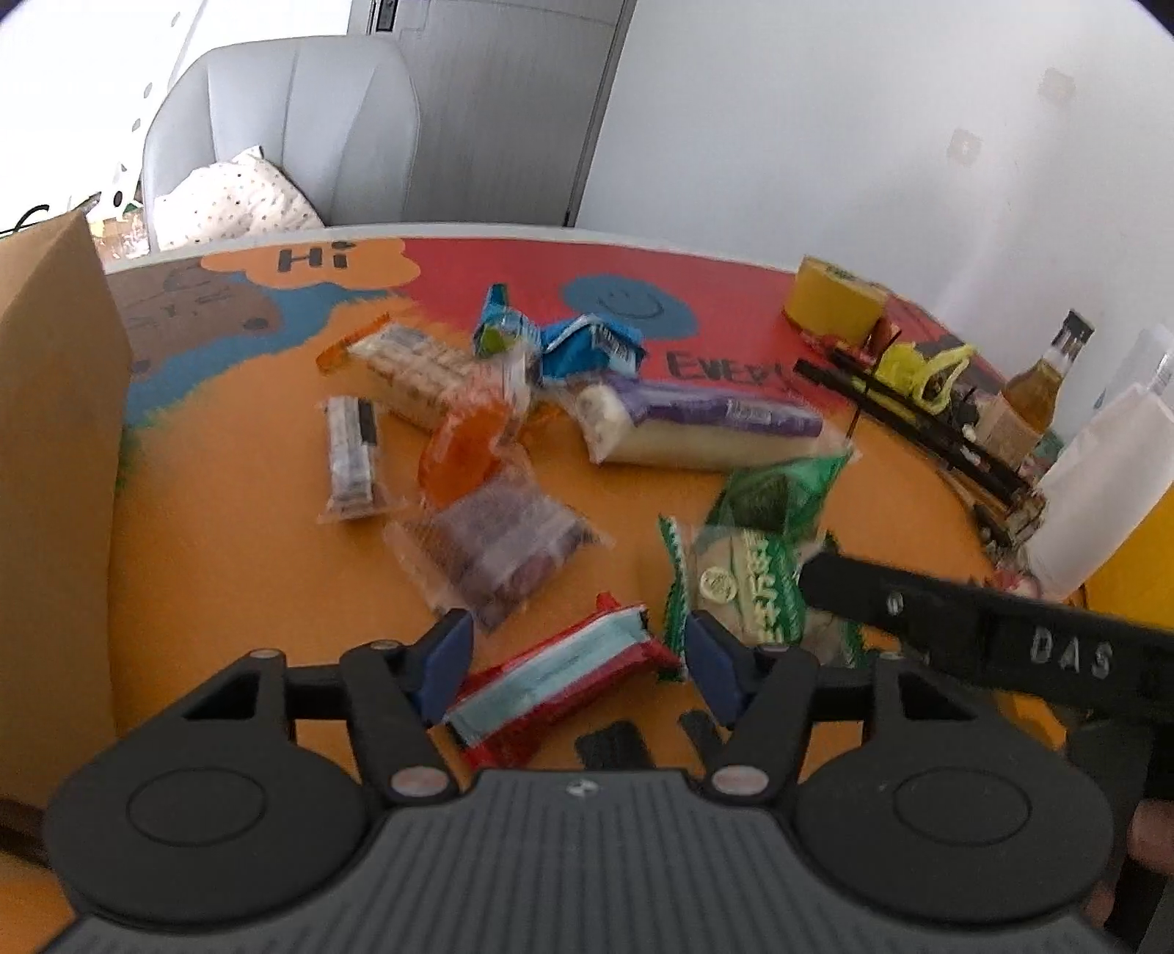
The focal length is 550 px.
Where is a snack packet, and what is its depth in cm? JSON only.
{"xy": [478, 555], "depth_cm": 16.7}
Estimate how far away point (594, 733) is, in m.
0.154
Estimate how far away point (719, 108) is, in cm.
103.9
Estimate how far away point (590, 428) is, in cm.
21.8
